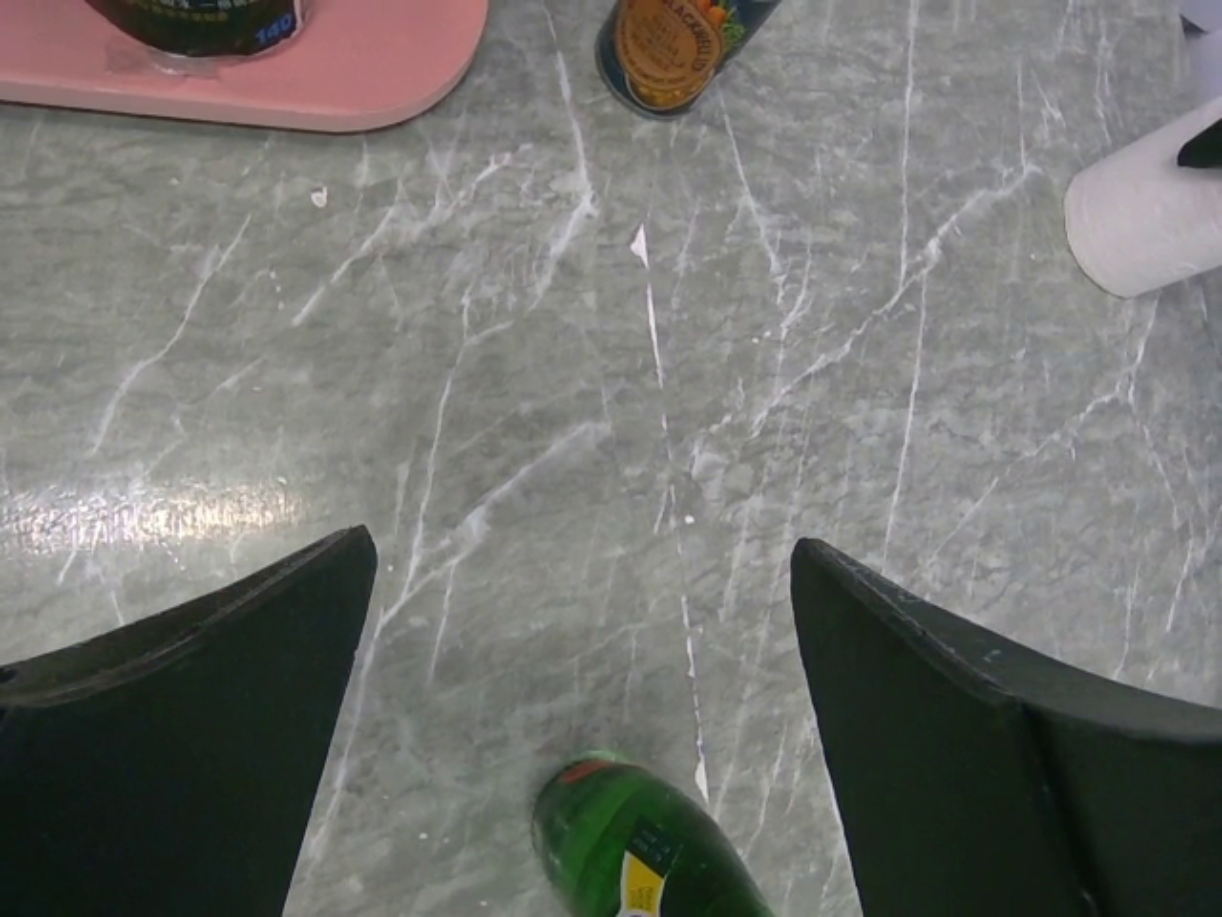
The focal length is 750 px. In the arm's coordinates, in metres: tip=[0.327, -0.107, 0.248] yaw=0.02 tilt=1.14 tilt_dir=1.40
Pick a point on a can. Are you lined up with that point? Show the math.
Can: at (176, 27)
Going straight down, the gripper lands at: (410, 595)
Gap right in the image ≈ -0.121 m
Gap up in the image ≈ 0.228 m
Image right, in the arm's axes = (cos(yaw), sin(yaw)) = (cos(0.02), sin(0.02)) = (1.000, 0.020)
Image up, in the arm's axes = (-sin(yaw), cos(yaw)) = (-0.020, 1.000)
Move = gap right * image right + gap up * image up = -0.121 * (1.000, 0.020) + 0.228 * (-0.020, 1.000) = (-0.126, 0.226) m
Target = tip + move = (0.327, -0.107) + (-0.126, 0.226) = (0.201, 0.119) m
Length of the move = sqrt((-0.126)^2 + 0.226^2) = 0.259 m
Lined up (within 0.02 m)? 0.259 >= 0.02, so no
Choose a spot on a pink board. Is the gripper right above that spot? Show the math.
Pink board: at (367, 65)
Going straight down, the gripper lands at: (410, 595)
Gap right in the image ≈ -0.045 m
Gap up in the image ≈ 0.254 m
Image right, in the arm's axes = (cos(yaw), sin(yaw)) = (cos(0.02), sin(0.02)) = (1.000, 0.020)
Image up, in the arm's axes = (-sin(yaw), cos(yaw)) = (-0.020, 1.000)
Move = gap right * image right + gap up * image up = -0.045 * (1.000, 0.020) + 0.254 * (-0.020, 1.000) = (-0.050, 0.253) m
Target = tip + move = (0.327, -0.107) + (-0.050, 0.253) = (0.277, 0.146) m
Length of the move = sqrt((-0.050)^2 + 0.253^2) = 0.258 m
Lined up (within 0.02 m)? 0.258 >= 0.02, so no
